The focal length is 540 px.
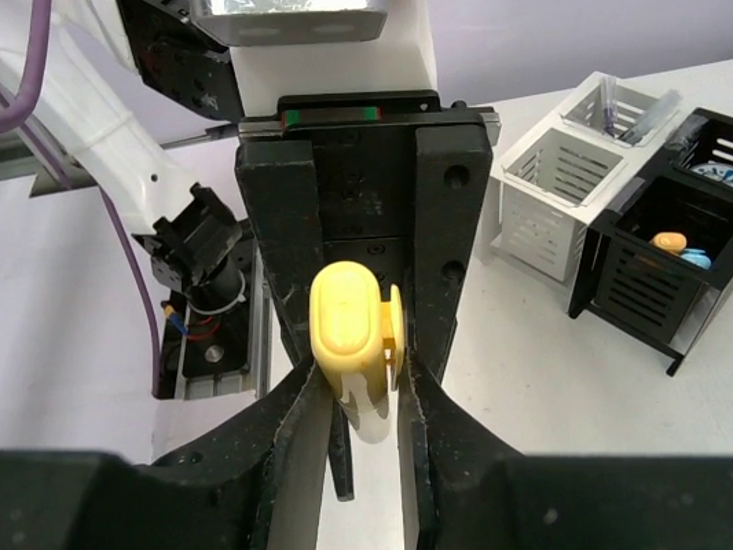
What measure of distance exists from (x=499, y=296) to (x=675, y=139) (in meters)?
0.21

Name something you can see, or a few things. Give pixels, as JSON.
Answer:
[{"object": "round blue-white tub", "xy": [722, 175]}]

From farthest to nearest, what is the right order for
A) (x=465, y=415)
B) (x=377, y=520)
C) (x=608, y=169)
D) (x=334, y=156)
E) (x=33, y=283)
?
(x=33, y=283)
(x=608, y=169)
(x=377, y=520)
(x=334, y=156)
(x=465, y=415)

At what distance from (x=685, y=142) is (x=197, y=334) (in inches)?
19.77

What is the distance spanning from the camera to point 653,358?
0.48 metres

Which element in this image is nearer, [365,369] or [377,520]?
[365,369]

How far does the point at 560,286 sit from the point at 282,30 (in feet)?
1.57

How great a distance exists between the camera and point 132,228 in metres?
0.49

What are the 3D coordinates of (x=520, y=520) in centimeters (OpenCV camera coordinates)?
(0.9, 1.5, 3.1)

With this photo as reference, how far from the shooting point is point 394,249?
184 millimetres

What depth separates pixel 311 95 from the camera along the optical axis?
0.534 feet

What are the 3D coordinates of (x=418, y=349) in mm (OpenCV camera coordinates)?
(17, 25, 178)

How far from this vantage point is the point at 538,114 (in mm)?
722

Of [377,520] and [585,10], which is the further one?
[585,10]

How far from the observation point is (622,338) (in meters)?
0.50

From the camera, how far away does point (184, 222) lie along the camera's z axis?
0.49 meters

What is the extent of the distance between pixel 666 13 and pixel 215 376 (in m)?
0.74

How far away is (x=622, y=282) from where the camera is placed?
1.485 ft
